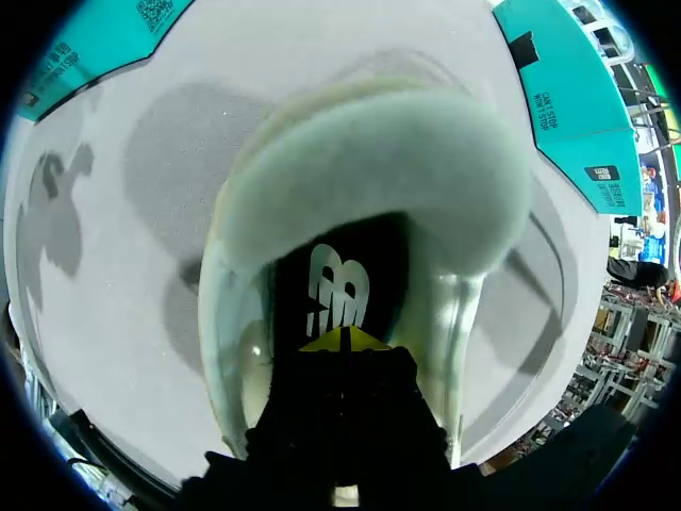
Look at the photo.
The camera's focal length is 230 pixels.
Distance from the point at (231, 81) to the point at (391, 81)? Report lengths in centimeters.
I'd say 11.3 cm.
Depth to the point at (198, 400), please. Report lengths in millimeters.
That's 122 mm.
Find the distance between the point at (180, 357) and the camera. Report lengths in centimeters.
About 11.7 cm.
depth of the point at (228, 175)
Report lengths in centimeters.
11.6 cm or so.
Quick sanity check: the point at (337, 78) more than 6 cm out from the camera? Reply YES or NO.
YES.
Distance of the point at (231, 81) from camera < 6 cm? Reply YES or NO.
NO.
